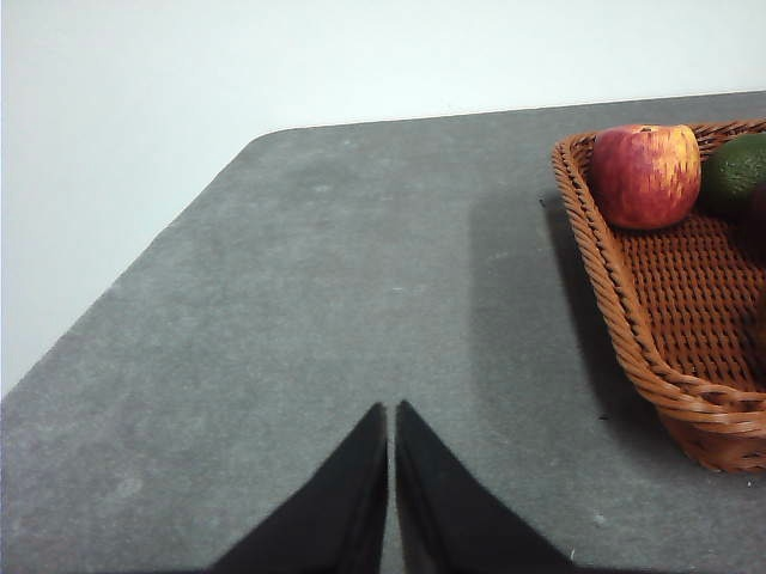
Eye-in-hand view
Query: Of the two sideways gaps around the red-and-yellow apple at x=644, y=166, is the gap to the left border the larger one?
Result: Yes.
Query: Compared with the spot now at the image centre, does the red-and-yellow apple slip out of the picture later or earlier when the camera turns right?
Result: Later.
